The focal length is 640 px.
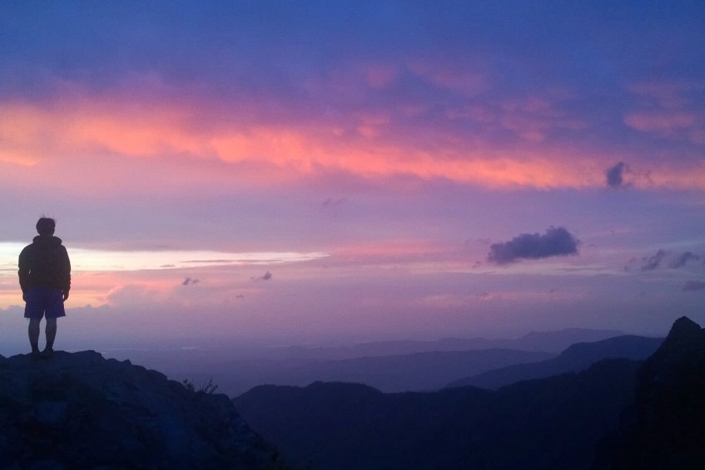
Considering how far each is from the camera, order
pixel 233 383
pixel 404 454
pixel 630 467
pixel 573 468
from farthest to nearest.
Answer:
pixel 233 383 > pixel 404 454 > pixel 573 468 > pixel 630 467

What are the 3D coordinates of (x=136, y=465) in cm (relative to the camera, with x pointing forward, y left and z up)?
(1022, 346, -370)

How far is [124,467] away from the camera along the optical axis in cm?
1009

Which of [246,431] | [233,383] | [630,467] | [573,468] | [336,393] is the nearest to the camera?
[246,431]

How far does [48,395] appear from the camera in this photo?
33.9 ft

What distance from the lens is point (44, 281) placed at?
1081cm

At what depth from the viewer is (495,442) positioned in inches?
1501

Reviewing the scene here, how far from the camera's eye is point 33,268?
10740mm

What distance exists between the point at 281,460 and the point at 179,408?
91.2 inches

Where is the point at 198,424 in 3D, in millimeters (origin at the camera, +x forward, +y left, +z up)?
(12750, 3088, -3781)

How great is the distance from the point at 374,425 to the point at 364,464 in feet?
21.3

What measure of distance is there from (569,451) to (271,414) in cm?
2000

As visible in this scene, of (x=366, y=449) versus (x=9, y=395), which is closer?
(x=9, y=395)

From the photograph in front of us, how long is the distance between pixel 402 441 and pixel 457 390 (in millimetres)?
8615

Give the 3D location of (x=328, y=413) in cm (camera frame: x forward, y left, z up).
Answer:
(4558, 175, -1264)

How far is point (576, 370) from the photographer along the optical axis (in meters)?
67.6

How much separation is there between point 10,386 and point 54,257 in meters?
2.20

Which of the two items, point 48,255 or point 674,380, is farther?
point 674,380

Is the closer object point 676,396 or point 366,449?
point 676,396

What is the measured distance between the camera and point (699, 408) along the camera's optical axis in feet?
54.8

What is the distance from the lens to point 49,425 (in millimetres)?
9850

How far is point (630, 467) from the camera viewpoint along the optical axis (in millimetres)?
17501

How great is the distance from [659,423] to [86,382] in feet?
48.3
